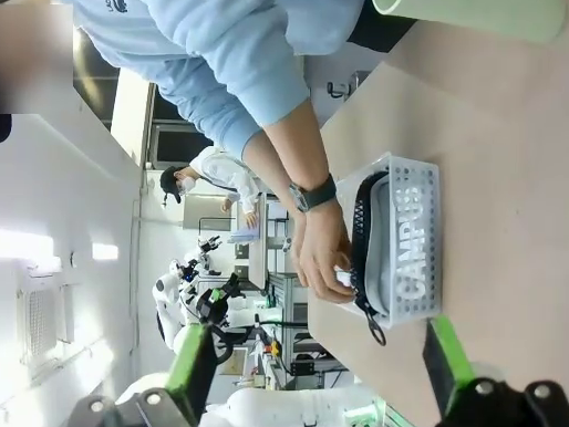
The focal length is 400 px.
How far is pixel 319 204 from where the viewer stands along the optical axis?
52.8 centimetres

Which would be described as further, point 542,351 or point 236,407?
point 236,407

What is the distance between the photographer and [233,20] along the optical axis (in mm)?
418

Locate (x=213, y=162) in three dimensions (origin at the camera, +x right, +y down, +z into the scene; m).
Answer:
(-0.446, -0.319, 2.437)

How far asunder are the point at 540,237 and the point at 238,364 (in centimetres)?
312.4

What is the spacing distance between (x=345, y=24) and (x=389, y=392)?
2.087 ft

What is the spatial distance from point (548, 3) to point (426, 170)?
26.5 centimetres

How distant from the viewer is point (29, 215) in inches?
104.33

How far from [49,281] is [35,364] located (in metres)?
0.721

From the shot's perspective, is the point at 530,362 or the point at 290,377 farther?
the point at 290,377

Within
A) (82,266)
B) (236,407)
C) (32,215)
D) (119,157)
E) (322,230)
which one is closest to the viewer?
(322,230)

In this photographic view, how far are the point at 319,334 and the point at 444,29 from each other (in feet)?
2.713

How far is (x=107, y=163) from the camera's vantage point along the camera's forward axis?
440.0cm

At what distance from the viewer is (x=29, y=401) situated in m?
2.357

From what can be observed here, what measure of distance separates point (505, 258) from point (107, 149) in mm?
4723

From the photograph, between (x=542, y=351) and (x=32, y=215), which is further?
(x=32, y=215)

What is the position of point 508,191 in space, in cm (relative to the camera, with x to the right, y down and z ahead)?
(21.8, -2.0, 34.5)

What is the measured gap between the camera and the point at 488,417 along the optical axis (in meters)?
0.090

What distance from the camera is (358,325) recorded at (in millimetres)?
765

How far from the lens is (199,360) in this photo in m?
0.134

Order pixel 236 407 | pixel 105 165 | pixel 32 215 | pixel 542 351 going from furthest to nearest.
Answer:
pixel 105 165
pixel 32 215
pixel 236 407
pixel 542 351

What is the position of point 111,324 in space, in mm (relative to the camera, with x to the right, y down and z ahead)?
(-2118, 1359, 4423)

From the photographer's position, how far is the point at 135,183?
222.06 inches
